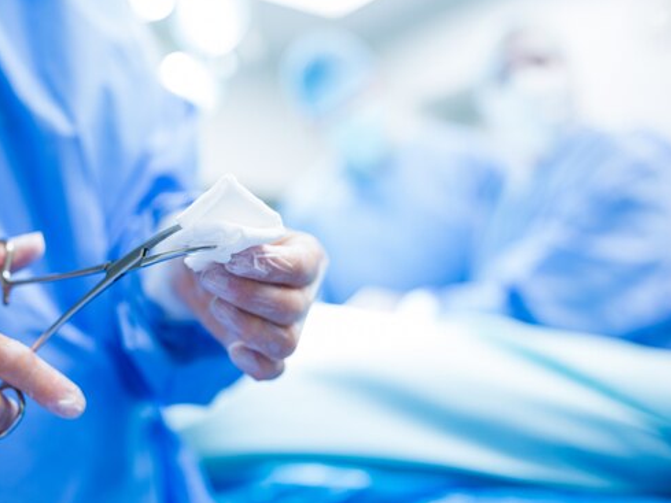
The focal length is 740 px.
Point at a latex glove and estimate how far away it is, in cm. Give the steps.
Location: (257, 300)
Opposite edges: (216, 337), (319, 244)
Span in pixels = sqrt((319 - 216)^2 + (337 - 244)^2) = 139 px
True span: about 8.4 cm
Distance from the camera = focal length * true span / span in pixels = 740 * 8.4 / 139 = 44.7 cm
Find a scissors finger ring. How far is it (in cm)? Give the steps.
Location: (18, 414)
Opposite edges: (4, 437), (15, 388)
Span in pixels = sqrt((15 - 4)^2 + (437 - 388)^2) = 50 px
True span: about 3.0 cm
Distance from the camera = focal length * true span / span in pixels = 740 * 3.0 / 50 = 44.4 cm
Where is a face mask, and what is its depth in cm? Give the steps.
Location: (527, 114)
Opposite edges: (504, 155), (555, 69)
Span in pixels = sqrt((555 - 504)^2 + (155 - 69)^2) = 100 px
True span: about 15.9 cm
Distance from the camera = focal length * true span / span in pixels = 740 * 15.9 / 100 = 117.7 cm
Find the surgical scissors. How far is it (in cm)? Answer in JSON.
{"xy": [95, 291], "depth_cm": 42.6}
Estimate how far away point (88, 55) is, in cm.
55.9
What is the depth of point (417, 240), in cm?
139.2
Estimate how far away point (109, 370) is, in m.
0.550
